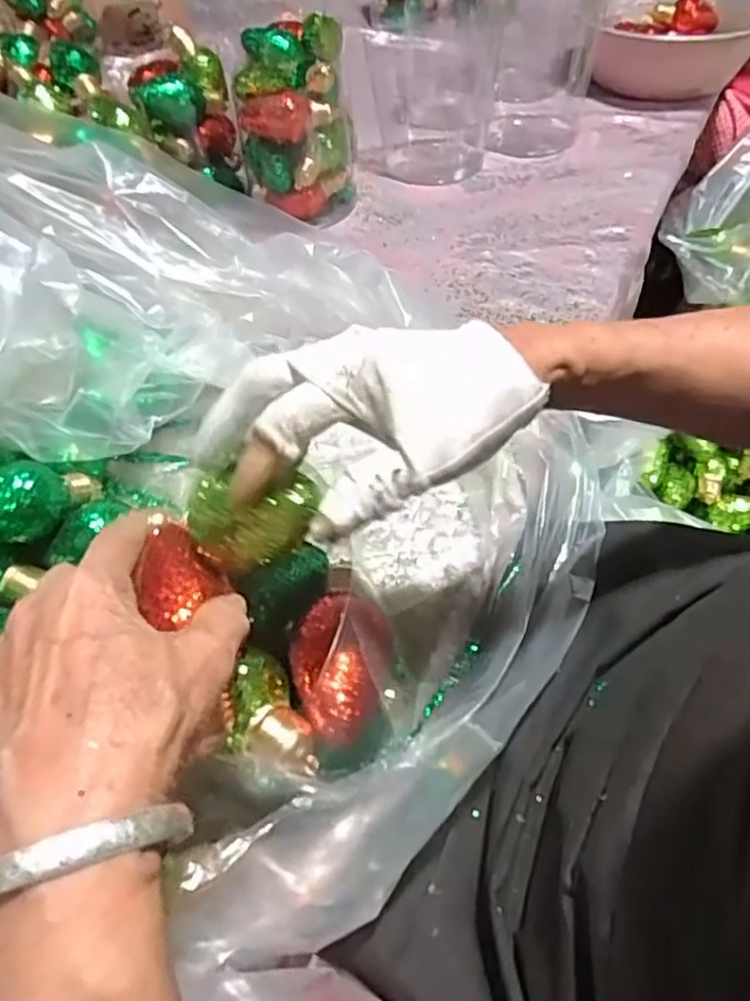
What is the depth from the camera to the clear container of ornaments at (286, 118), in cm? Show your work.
Edge pixels: (285, 18), (306, 223)
Actual span across the line of sight ≈ 24.1 cm
Span in the image = √((306 − 285)² + (223 − 18)²) = 206 px
Focal length ≈ 650 px
Depth = focal length × actual span / span in the image = 650 × 24.1 / 206 = 76.0 cm
